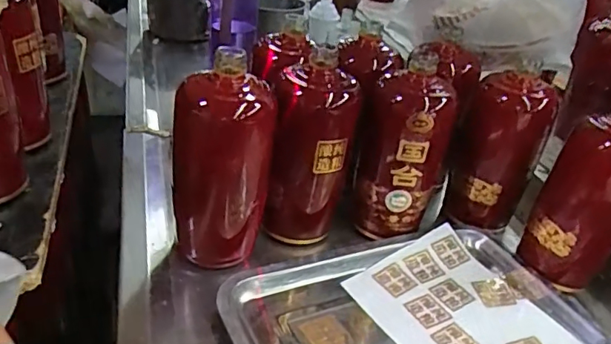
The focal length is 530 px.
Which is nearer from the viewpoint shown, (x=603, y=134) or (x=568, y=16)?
(x=603, y=134)

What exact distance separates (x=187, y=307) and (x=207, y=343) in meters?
0.04

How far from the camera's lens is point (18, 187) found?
48.9 centimetres

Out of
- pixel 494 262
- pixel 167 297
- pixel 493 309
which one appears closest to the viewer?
pixel 167 297

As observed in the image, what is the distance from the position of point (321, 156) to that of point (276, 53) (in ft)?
0.41

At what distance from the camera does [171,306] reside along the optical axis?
0.43 metres

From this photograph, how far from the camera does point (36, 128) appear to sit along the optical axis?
0.64m

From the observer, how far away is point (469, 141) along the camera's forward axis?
0.59 metres

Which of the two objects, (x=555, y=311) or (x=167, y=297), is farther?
(x=555, y=311)

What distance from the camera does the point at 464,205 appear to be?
57.6cm

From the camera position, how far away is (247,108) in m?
0.41

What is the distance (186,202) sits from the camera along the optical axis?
0.48 metres

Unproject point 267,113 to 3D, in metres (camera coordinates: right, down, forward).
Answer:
(-0.031, -0.048, 0.429)

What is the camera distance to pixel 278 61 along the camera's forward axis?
0.52 metres

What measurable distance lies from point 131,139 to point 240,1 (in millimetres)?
390

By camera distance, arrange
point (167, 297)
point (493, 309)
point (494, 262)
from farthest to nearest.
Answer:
point (494, 262) → point (493, 309) → point (167, 297)

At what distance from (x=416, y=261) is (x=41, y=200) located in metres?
0.36

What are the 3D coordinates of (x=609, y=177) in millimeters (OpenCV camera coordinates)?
(273, 5, 477)

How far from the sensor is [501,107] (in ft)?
1.74

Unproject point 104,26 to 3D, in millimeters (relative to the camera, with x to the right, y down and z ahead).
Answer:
(-661, -479, 1741)

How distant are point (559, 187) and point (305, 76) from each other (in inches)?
10.53

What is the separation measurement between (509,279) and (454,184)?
0.12 meters
